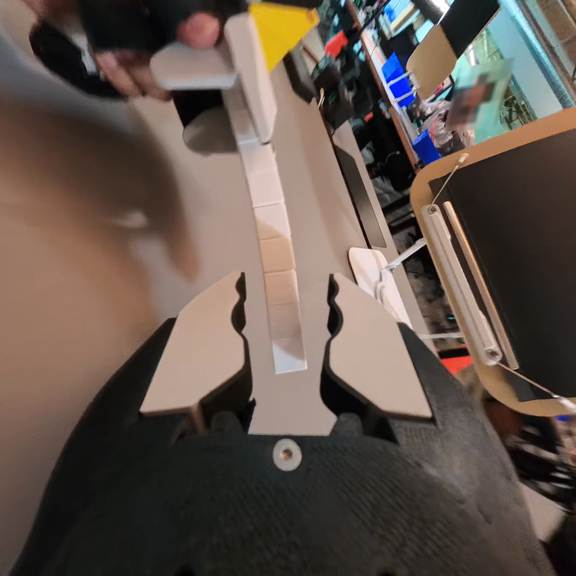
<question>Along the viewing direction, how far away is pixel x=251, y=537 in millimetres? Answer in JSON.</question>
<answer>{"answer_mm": 40}</answer>
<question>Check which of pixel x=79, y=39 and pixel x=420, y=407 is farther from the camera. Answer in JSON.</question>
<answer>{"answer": "pixel x=79, y=39"}</answer>
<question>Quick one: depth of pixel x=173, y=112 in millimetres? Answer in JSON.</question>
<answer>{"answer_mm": 247}</answer>
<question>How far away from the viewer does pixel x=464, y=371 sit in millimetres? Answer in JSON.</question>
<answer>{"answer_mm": 3343}</answer>
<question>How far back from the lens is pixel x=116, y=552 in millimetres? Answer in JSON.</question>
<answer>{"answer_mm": 38}</answer>
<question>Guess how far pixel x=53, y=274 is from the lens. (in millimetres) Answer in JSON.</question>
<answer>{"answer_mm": 144}</answer>
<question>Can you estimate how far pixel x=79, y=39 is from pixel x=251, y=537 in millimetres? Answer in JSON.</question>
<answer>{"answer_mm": 246}</answer>
